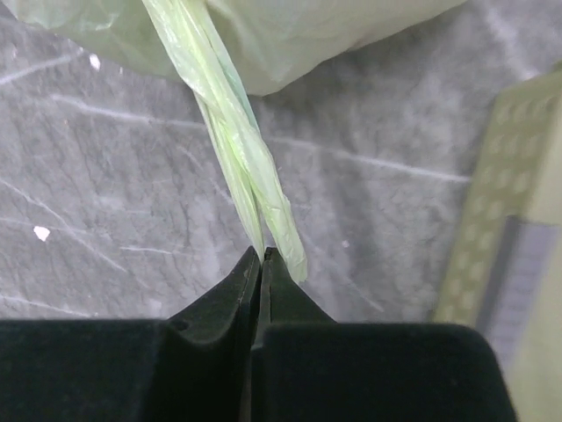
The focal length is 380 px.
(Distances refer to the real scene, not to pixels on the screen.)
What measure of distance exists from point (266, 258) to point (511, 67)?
166mm

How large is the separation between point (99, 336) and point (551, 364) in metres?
0.270

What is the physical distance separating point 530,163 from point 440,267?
0.285 feet

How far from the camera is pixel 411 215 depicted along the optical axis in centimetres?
21.3

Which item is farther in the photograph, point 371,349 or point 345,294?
point 345,294

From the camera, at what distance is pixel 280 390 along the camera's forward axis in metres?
0.030

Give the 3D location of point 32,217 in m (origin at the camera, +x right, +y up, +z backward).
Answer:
(-0.150, -0.004, -0.227)

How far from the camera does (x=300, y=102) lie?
0.672 feet

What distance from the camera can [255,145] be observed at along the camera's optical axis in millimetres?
129

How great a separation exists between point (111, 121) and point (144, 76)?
3.2 cm

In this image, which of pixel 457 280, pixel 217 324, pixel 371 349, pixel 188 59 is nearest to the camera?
pixel 371 349

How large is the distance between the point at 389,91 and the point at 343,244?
8.7 cm

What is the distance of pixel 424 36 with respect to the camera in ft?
0.638

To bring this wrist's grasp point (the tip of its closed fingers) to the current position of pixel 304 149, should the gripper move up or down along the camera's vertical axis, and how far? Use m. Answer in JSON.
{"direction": "up", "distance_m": 0.052}

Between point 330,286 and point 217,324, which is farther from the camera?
point 330,286

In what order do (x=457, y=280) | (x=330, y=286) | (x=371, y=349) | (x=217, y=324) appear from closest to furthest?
1. (x=371, y=349)
2. (x=217, y=324)
3. (x=457, y=280)
4. (x=330, y=286)

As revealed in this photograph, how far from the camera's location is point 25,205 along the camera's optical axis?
22.6cm

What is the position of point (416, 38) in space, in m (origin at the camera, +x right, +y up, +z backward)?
(0.070, 0.089, -0.195)

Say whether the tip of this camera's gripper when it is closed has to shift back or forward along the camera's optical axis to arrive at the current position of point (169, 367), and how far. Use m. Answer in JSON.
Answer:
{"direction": "back", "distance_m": 0.112}

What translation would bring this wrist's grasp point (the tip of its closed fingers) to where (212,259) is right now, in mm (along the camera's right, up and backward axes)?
(-34, -11, -76)

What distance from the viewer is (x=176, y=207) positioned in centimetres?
22.0

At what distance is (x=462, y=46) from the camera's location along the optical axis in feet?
0.637

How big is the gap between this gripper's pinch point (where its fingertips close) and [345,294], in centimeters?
9.3

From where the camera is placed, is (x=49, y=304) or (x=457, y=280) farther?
(x=49, y=304)

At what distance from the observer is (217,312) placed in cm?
8.4

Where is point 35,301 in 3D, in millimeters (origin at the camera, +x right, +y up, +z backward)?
(-155, -57, -238)

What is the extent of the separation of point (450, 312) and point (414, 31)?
145mm
